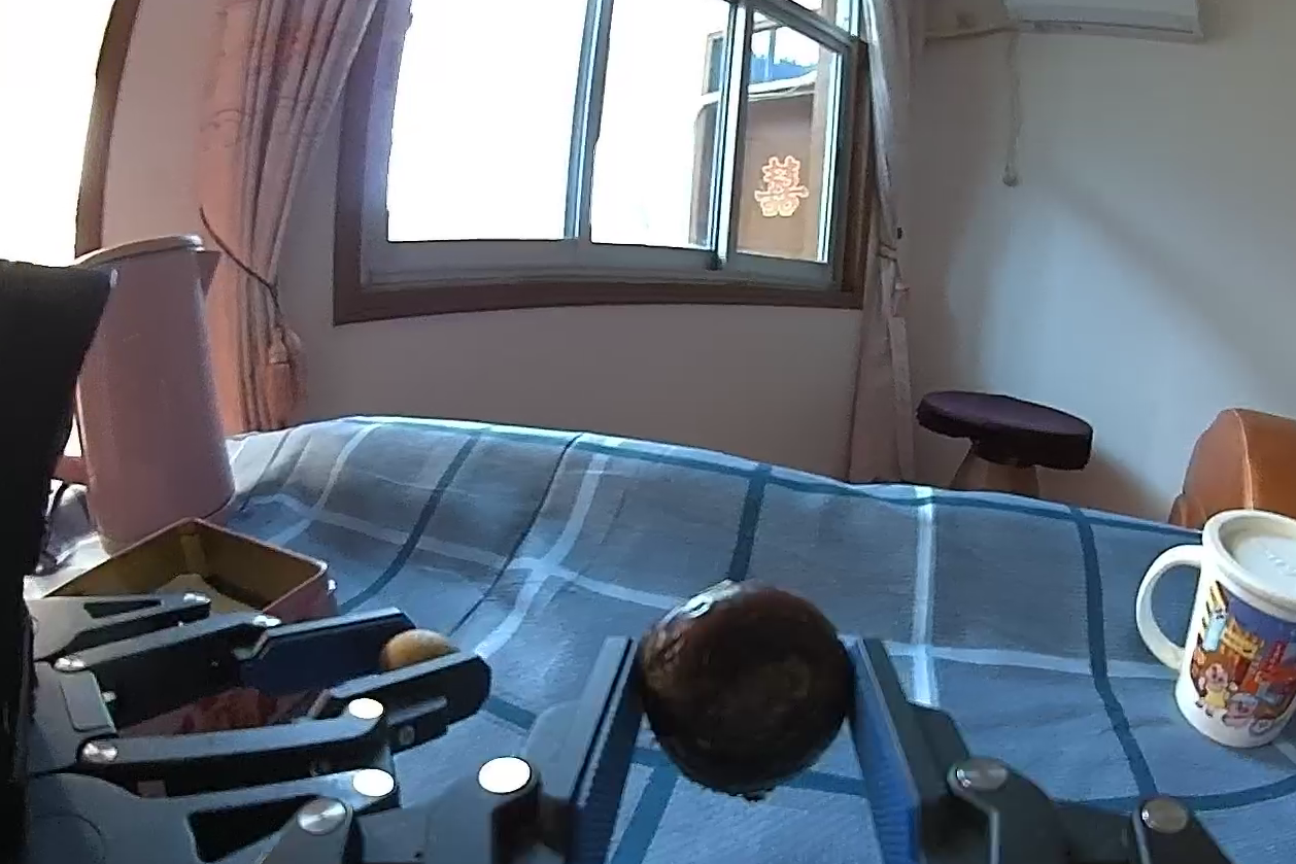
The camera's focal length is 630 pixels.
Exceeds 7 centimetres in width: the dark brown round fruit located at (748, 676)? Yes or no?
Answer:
no
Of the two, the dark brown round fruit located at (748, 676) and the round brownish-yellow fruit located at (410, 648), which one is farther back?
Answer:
round brownish-yellow fruit
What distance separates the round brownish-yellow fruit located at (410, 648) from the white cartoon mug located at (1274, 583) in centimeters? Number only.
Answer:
33.8
